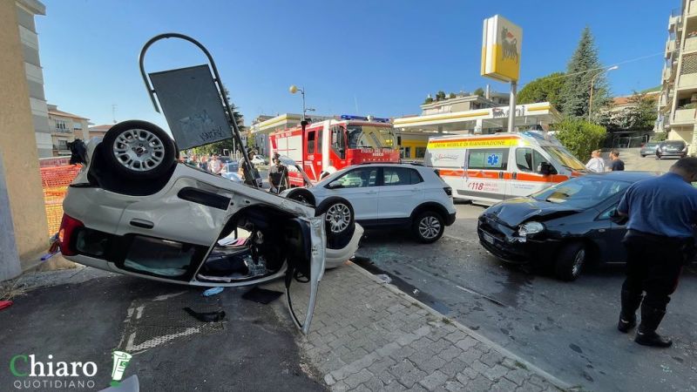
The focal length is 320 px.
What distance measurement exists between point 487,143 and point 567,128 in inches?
566

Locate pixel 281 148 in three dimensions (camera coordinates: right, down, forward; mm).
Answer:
(-3523, -2510, 16969)

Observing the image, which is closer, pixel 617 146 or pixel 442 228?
pixel 442 228

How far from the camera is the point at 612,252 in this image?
4.50 metres

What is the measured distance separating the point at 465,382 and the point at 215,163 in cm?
1410

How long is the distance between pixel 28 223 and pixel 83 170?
2.94 m

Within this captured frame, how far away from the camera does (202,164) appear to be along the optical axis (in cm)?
1603

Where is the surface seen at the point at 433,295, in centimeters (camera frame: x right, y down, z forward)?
(108, 127, 408)

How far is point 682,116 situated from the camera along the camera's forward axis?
2706cm

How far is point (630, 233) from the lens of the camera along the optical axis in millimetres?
3160

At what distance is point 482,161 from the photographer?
1016 centimetres

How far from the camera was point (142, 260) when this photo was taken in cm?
300

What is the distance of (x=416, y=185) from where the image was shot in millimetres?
6398

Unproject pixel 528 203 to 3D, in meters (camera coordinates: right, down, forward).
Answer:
(2.89, 0.12, 5.16)

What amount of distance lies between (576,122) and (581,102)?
2396cm

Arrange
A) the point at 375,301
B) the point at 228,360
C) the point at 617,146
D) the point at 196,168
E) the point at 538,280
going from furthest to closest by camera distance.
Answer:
the point at 617,146
the point at 538,280
the point at 375,301
the point at 196,168
the point at 228,360

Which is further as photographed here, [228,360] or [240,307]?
[240,307]

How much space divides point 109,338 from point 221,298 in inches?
41.1

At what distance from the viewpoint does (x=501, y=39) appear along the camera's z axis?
1351 centimetres

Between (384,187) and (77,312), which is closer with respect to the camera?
(77,312)

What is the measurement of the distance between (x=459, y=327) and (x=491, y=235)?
2405 millimetres

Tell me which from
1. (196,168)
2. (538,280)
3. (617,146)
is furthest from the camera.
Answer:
(617,146)

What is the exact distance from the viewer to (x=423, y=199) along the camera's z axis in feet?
20.7
